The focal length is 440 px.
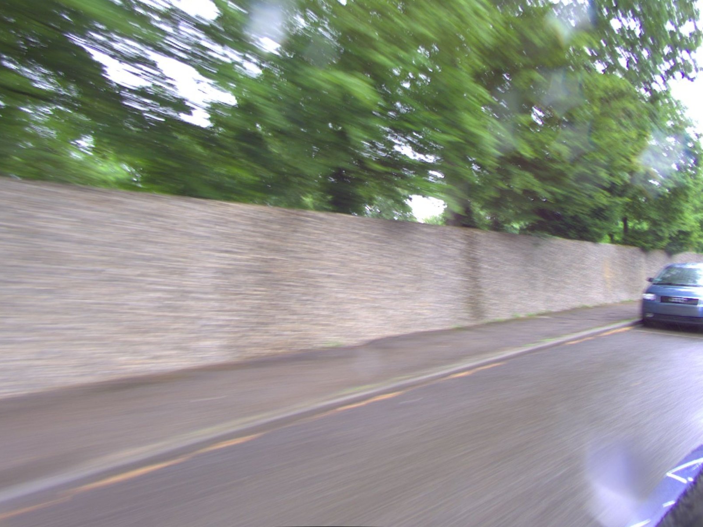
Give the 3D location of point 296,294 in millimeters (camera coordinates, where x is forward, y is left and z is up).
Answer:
(6888, 877, -472)

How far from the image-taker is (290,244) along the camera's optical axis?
684 centimetres

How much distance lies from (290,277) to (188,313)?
1.70m

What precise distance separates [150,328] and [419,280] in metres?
5.35

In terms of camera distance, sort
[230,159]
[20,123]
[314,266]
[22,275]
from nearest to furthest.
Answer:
[22,275]
[20,123]
[314,266]
[230,159]

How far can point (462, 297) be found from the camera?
9975mm

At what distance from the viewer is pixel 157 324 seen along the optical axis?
17.8ft

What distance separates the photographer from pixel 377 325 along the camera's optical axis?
8.05 m

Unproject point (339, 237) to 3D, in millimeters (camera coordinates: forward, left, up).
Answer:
(7529, 214, 426)

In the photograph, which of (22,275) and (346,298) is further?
(346,298)

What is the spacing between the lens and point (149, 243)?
5.40 m

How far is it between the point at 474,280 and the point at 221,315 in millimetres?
6413

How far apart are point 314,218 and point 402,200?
184cm

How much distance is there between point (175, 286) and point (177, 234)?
669mm

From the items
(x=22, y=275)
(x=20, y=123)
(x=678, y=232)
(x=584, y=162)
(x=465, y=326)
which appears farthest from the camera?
(x=678, y=232)

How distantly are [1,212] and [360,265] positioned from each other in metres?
5.22

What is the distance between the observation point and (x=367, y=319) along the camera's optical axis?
790 cm

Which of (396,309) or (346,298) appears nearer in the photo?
(346,298)

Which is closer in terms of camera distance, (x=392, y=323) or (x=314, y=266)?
(x=314, y=266)

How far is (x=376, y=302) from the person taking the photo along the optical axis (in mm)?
8097

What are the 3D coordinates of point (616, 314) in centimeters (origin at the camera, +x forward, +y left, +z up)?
(1232, -722, -134)

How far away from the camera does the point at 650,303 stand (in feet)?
34.8

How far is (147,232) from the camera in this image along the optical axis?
5.35m
